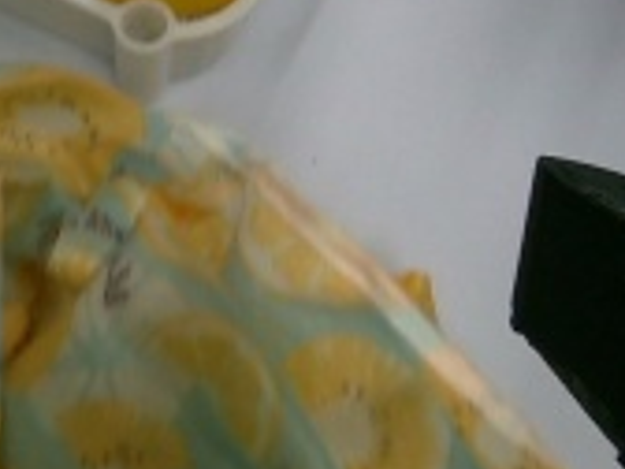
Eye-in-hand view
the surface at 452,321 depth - 24.2 cm.
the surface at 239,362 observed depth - 16.5 cm.
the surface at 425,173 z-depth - 25.2 cm.
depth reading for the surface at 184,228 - 18.5 cm.
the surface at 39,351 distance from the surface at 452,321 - 12.0 cm.
